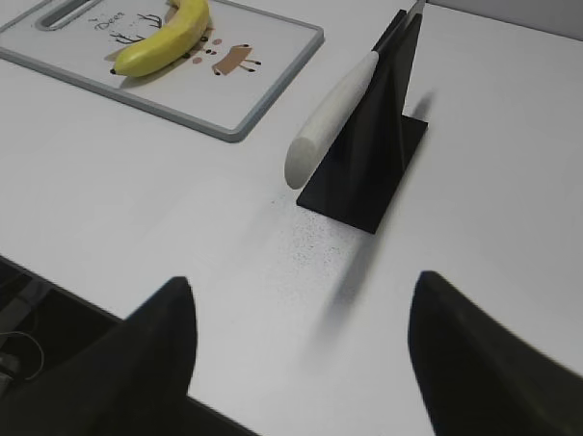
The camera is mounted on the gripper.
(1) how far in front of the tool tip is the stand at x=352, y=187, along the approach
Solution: Close to 27.2cm.
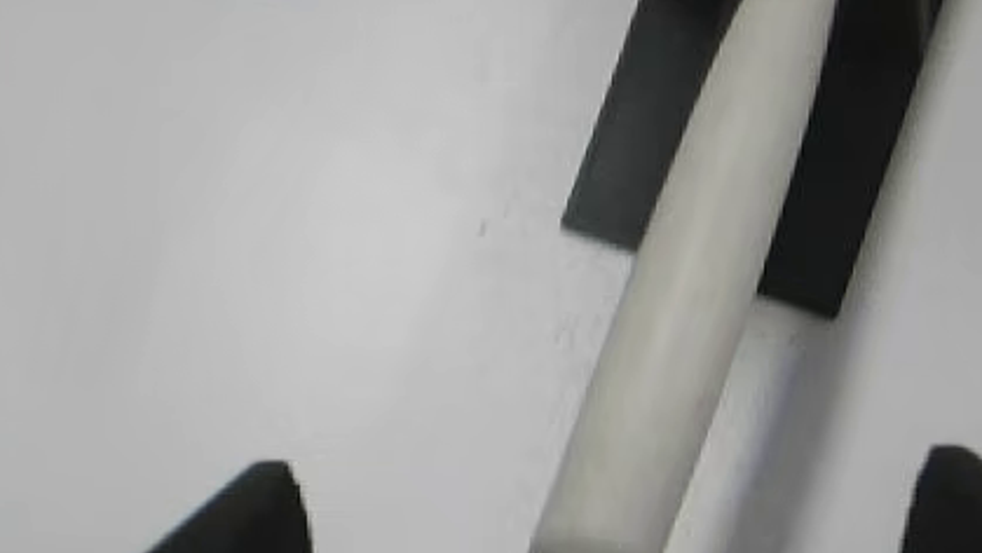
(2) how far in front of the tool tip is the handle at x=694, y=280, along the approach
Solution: Close to 4.9cm.
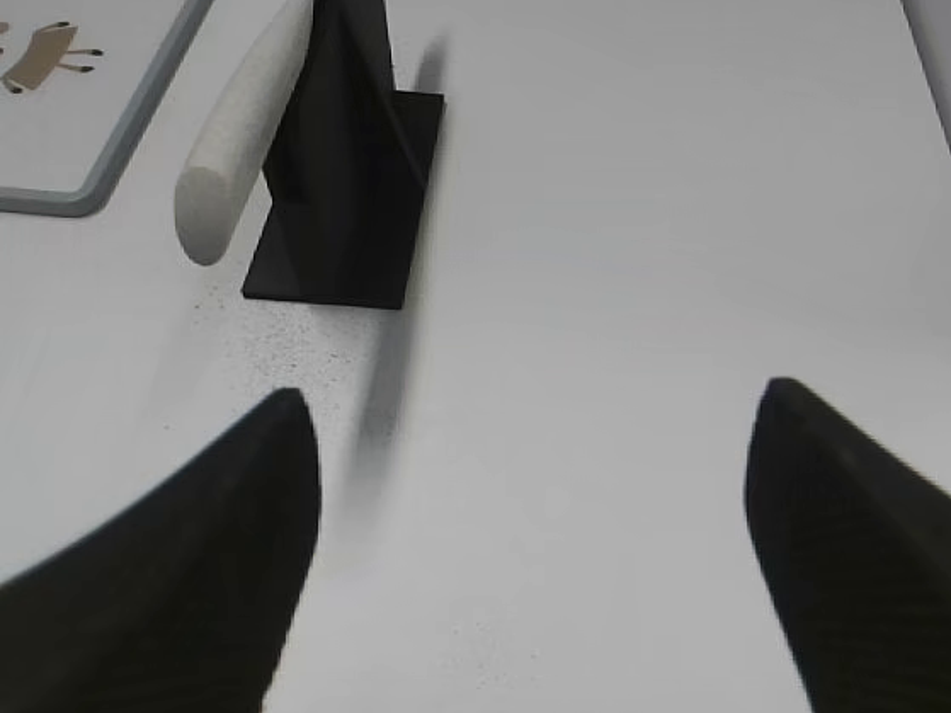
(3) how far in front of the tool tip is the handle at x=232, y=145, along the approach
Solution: Close to 16.2cm.
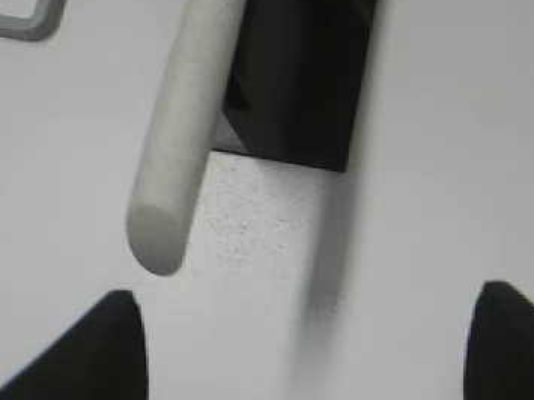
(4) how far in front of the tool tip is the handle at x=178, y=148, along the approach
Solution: Close to 10.2cm.
